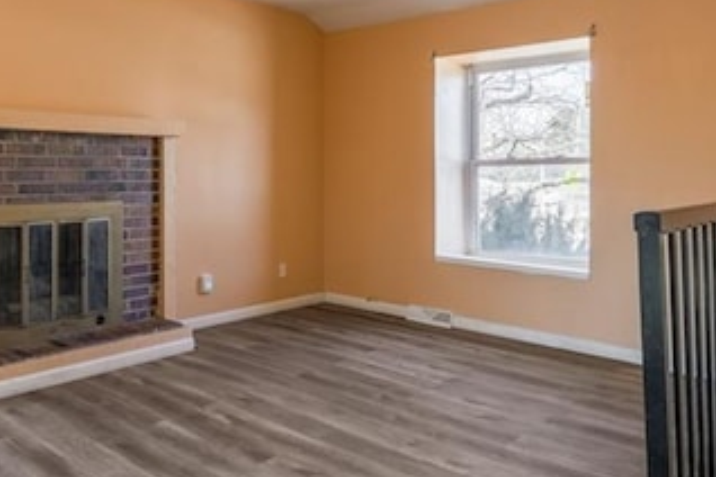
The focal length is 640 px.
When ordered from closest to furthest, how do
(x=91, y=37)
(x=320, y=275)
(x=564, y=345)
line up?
(x=91, y=37) < (x=564, y=345) < (x=320, y=275)

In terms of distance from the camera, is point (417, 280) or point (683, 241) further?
point (417, 280)

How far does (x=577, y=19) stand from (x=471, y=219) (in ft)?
5.39

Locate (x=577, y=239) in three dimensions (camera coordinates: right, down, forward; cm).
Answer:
(145, -2, 476)

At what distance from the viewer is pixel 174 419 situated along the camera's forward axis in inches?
120

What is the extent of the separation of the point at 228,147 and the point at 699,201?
3084 mm

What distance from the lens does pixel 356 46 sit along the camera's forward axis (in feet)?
17.9

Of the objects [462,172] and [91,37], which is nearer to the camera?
[91,37]

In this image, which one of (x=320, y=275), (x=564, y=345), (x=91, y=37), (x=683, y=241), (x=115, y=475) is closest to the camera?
(x=683, y=241)

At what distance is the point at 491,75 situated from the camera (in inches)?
201

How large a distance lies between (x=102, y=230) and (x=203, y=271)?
1.02 metres

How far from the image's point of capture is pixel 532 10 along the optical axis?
4586 millimetres

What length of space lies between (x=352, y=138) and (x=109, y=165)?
7.49 ft

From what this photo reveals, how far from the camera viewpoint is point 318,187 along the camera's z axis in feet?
18.9

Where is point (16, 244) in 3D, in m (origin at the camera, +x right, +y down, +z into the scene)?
(-1.97, 0.04, 3.40)

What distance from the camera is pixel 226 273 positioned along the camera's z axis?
492 centimetres

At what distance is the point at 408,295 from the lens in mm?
5312

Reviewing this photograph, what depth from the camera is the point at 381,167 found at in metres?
5.38

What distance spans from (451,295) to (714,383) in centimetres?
273

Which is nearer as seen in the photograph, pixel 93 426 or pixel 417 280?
pixel 93 426

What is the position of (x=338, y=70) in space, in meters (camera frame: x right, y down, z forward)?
(-0.19, -1.49, 5.59)

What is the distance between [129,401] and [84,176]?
1.46 metres

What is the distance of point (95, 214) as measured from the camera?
12.6ft
